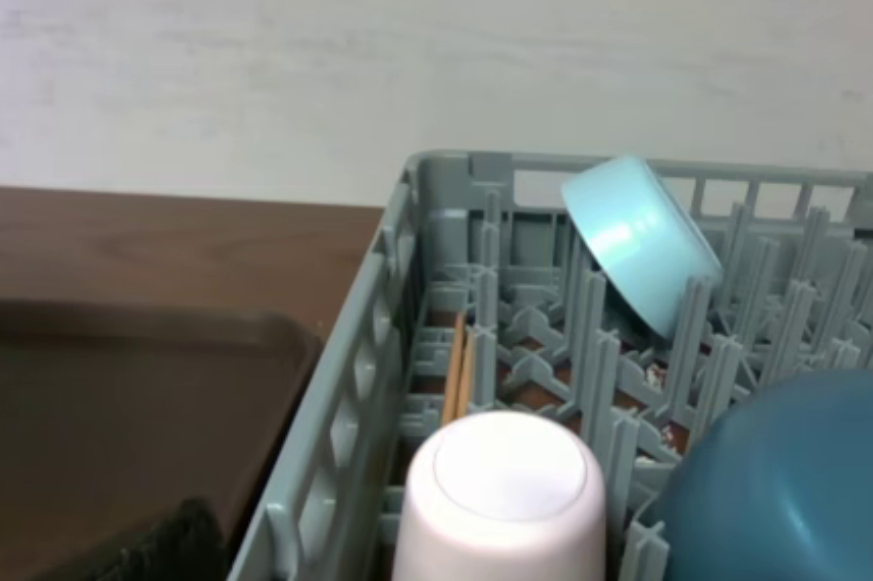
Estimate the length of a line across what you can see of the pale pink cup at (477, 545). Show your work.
Physical size ~ 5.6 cm
Endpoints: (399, 544), (603, 548)
Apparent size = sqrt((603 - 399)**2 + (548 - 544)**2) = 204 px
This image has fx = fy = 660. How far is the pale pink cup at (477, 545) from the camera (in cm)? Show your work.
Distance = focal length * physical size / apparent size = 660 * 5.6 / 204 = 18.1 cm
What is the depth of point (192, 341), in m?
0.415
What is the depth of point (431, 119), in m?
0.574
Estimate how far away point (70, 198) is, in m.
0.584
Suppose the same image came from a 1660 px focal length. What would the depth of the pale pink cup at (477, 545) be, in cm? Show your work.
Distance = focal length * physical size / apparent size = 1660 * 5.6 / 204 = 45.6 cm
